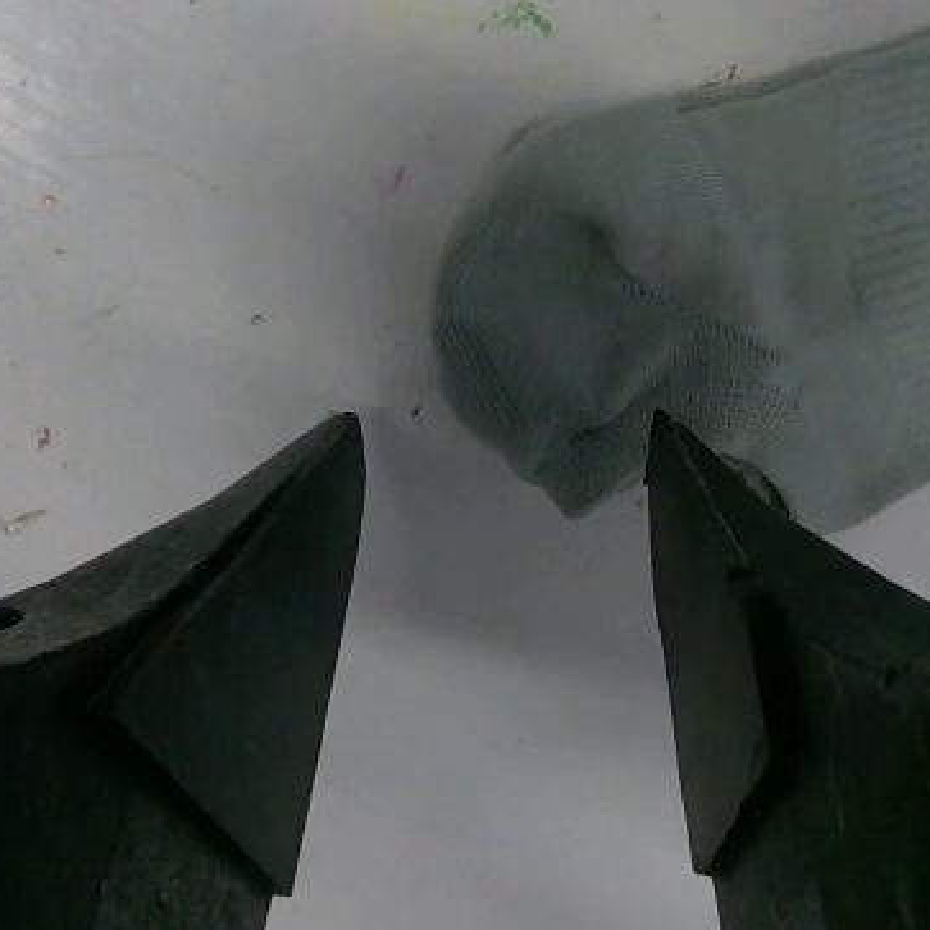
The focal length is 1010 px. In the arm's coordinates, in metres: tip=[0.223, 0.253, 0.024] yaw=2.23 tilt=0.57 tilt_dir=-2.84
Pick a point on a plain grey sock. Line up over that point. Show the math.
Plain grey sock: pixel (903, 224)
Where the gripper would land: (489, 410)
Gap right in the image ≈ 0.070 m
Gap up in the image ≈ 0.027 m
Image right, in the arm's axes = (cos(yaw), sin(yaw)) = (cos(2.23), sin(2.23)) = (-0.612, 0.790)
Image up, in the arm's axes = (-sin(yaw), cos(yaw)) = (-0.790, -0.612)
Move = gap right · image right + gap up · image up = 0.070 · (-0.612, 0.790) + 0.027 · (-0.790, -0.612) = (-0.064, 0.039) m
New position = tip + move = (0.223, 0.253) + (-0.064, 0.039) = (0.159, 0.292) m
Length of the move = √((-0.064)² + 0.039²) = 0.075 m
Already lined up (within 0.02 m)? 0.075 ≥ 0.02, so no
